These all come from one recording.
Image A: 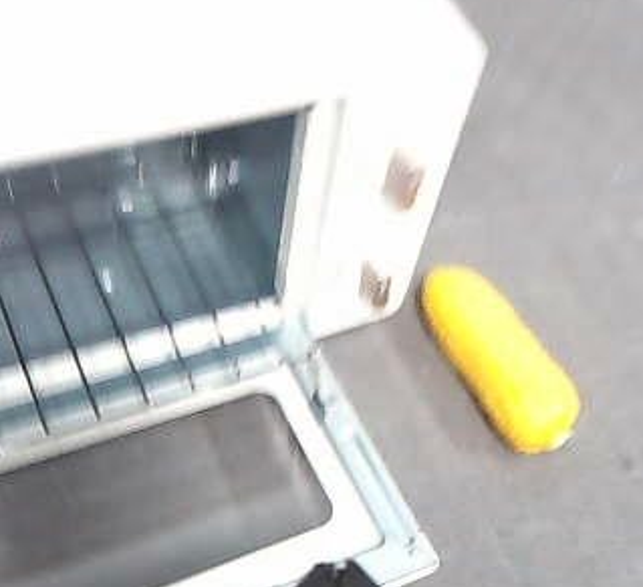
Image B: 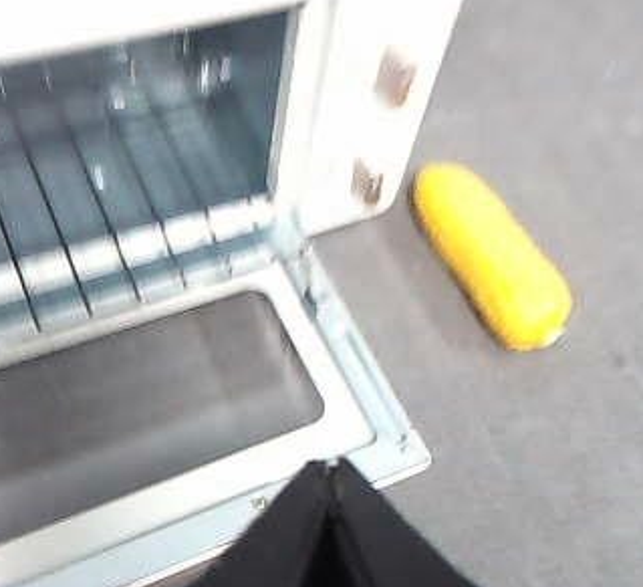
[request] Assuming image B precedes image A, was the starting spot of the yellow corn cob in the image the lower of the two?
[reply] No.
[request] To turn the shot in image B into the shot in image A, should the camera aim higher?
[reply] Yes.
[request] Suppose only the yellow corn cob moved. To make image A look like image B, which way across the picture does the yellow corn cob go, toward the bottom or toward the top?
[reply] Toward the top.
